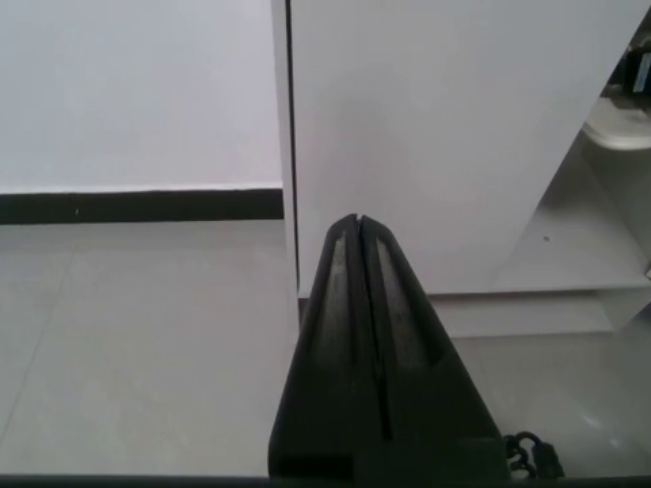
Out of the surface at 620,437 and the surface at 243,248, the one further from the camera is the surface at 243,248.
Ranking the surface at 56,29 and the surface at 408,157 by depth, the farther comes out as the surface at 56,29.
Along the camera's viewing axis, the surface at 562,134 is 0.35 m out.
The distance from the surface at 243,248 to the surface at 562,134 is 0.46 m.
